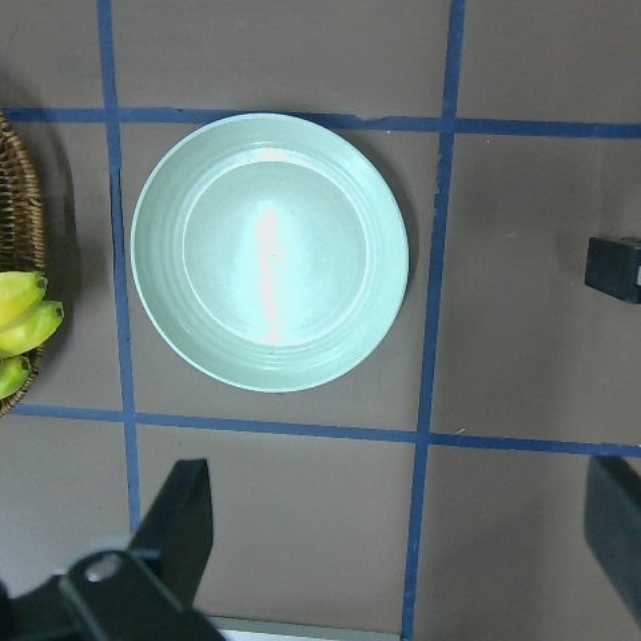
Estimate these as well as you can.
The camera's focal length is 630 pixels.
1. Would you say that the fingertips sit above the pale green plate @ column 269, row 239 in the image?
No.
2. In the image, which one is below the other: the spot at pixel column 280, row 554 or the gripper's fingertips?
The spot at pixel column 280, row 554.
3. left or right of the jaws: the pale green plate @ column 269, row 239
Left.
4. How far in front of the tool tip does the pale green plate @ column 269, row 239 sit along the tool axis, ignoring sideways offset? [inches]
12.0 inches.
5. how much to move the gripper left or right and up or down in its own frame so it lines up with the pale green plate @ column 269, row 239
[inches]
Left 3.1 inches, up 1.3 inches.
